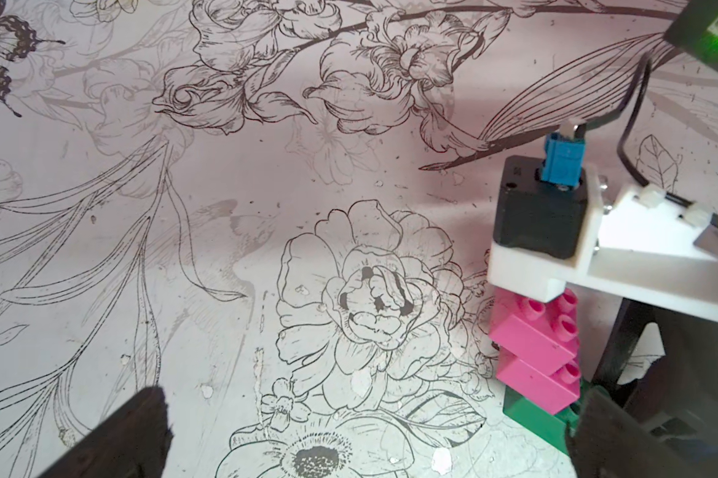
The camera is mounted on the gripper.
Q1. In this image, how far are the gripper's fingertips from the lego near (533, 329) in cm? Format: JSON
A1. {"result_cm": 10.8}

